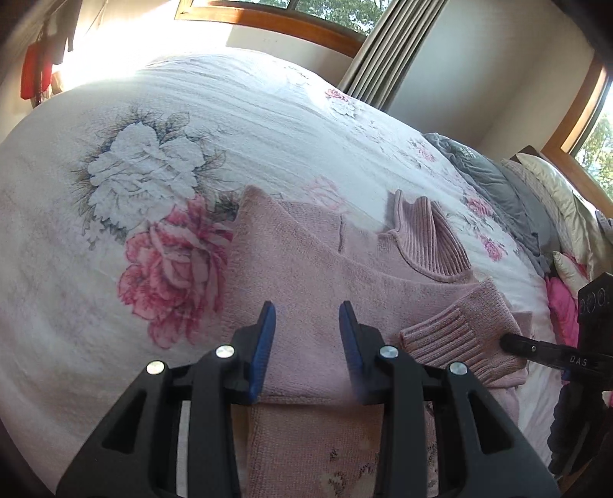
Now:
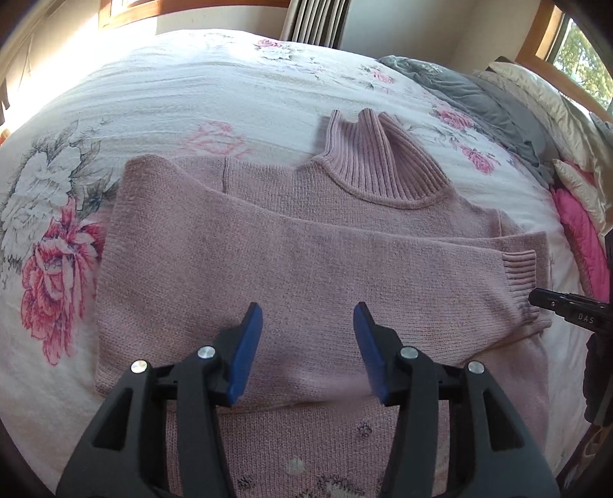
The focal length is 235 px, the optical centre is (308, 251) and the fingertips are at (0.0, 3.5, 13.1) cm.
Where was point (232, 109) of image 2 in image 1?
[334, 168]
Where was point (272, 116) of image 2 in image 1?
[359, 183]
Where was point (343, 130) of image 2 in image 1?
[404, 209]
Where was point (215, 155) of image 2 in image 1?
[328, 208]
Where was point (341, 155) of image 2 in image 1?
[404, 231]
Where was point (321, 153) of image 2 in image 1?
[394, 228]
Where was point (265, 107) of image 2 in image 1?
[354, 174]
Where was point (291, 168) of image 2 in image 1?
[375, 235]
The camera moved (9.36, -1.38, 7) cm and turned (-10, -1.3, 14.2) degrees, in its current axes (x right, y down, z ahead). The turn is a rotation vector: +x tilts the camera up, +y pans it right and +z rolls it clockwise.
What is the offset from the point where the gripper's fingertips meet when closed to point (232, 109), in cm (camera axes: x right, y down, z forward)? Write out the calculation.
Match in image 1: (334, 168)
Lens distortion: too large to triangulate
Depth ≈ 22.7 cm
Right of the camera ≈ -8.9 cm
Down from the camera ≈ -16.6 cm
Offset = (right, down, depth) - fingertips = (-8.9, -16.6, 22.7) - (0.0, 3.5, 13.1) = (-8.9, -20.1, 9.6) cm
Is that point where the fingertips would close? no
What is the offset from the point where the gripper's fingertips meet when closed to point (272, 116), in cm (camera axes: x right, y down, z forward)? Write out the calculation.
Match in image 1: (359, 183)
Lens distortion: too large to triangulate
Depth ≈ 24.5 cm
Right of the camera ≈ -4.3 cm
Down from the camera ≈ -16.2 cm
Offset = (right, down, depth) - fingertips = (-4.3, -16.2, 24.5) - (0.0, 3.5, 13.1) = (-4.3, -19.7, 11.4) cm
Is that point where the fingertips would close? no
